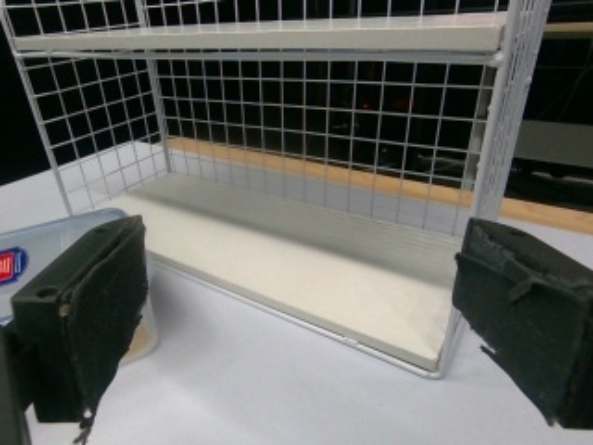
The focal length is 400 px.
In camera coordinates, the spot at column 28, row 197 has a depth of 51.6 centimeters.
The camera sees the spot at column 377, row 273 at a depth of 33.5 centimeters.
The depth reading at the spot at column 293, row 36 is 21.3 centimeters.
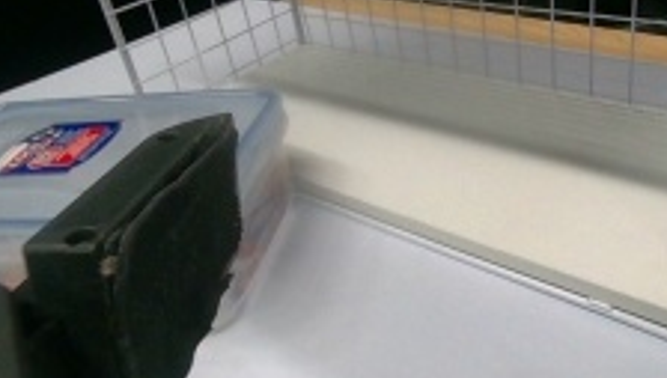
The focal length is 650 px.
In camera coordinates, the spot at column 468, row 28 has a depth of 52.5 centimeters.
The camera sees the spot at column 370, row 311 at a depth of 29.9 centimeters.
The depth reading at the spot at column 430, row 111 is 41.5 centimeters.
